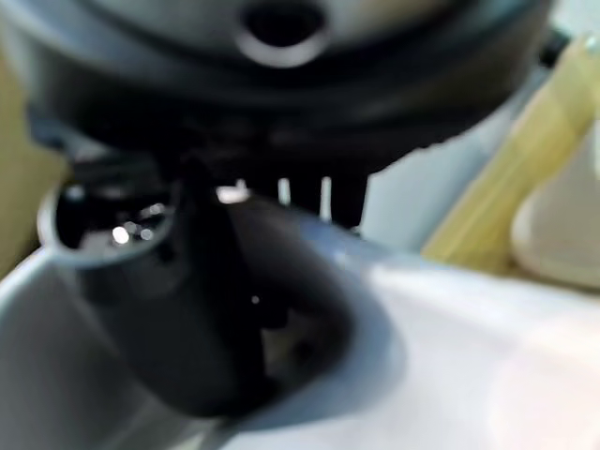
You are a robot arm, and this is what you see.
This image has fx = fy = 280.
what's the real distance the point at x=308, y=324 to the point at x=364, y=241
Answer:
3.8 cm.
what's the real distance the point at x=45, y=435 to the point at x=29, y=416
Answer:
0.7 cm.
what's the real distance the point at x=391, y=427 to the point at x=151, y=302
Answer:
6.3 cm.
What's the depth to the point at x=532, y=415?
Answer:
6.0 cm.
